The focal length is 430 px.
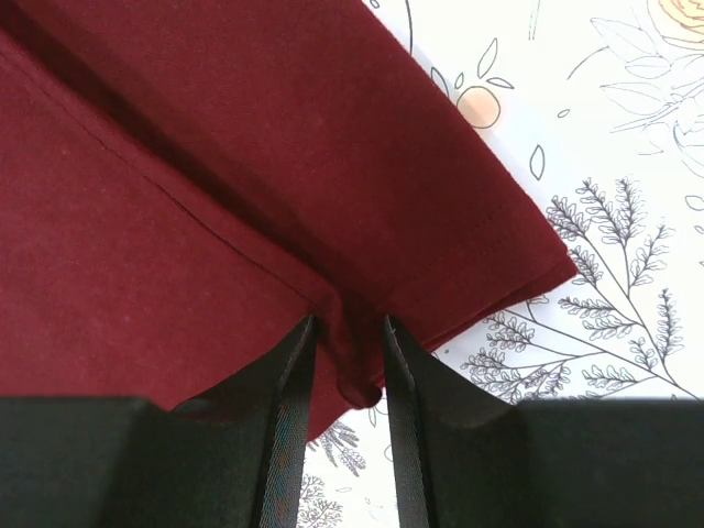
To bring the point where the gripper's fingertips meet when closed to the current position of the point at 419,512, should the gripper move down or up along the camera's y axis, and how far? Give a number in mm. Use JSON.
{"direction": "down", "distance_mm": 21}

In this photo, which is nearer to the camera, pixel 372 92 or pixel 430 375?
pixel 430 375

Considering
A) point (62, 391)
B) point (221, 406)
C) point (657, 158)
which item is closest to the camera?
point (221, 406)

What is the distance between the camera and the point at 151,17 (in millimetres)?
129

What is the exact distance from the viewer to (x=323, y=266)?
0.499 feet

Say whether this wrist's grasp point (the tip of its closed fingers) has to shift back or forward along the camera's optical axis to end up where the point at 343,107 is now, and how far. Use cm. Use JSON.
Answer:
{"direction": "back", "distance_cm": 2.0}

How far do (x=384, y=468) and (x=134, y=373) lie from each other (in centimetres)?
11.5

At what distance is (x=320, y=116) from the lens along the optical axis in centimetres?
13.2

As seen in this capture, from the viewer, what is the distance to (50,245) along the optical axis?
0.169 metres

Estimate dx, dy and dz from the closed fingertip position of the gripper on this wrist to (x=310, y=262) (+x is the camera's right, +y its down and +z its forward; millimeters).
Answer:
(-13, -21, 3)

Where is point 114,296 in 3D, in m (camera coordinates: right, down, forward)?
(-0.096, 0.011, 0.173)

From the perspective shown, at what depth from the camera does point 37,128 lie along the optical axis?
0.151 m

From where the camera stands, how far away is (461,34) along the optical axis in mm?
119

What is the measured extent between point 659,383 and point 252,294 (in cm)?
14.8

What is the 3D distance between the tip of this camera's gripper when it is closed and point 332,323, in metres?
0.008

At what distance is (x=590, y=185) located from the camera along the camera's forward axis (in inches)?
5.05

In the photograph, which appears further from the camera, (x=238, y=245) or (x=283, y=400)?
(x=238, y=245)

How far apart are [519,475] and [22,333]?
220 millimetres

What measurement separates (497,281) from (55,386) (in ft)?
0.649

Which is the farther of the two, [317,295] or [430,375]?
[317,295]

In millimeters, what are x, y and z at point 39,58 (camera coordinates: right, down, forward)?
(-104, -69, 141)

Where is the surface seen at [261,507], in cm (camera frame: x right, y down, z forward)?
(-1.4, 3.7, 6.7)

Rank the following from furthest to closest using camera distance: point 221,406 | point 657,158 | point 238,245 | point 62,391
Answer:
point 62,391 → point 238,245 → point 657,158 → point 221,406

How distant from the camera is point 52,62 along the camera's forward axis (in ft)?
0.463

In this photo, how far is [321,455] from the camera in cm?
18.7

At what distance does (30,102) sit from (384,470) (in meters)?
0.194

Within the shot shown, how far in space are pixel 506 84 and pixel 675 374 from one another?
0.114 metres
